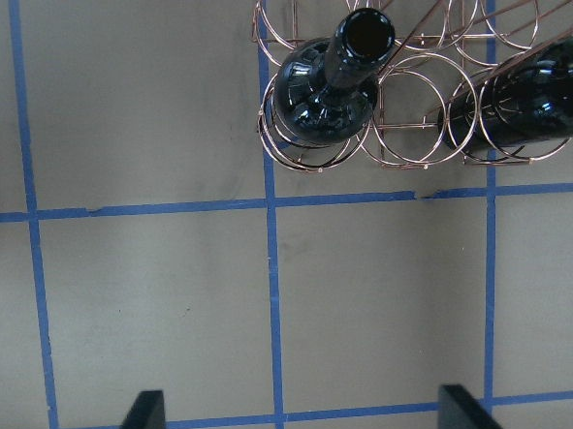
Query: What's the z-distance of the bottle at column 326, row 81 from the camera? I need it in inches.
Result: 10.5 in
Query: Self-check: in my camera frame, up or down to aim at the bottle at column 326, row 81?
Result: up
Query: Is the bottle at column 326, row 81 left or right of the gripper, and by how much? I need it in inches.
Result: 0.9 in to the right
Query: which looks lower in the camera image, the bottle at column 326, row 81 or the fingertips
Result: the fingertips
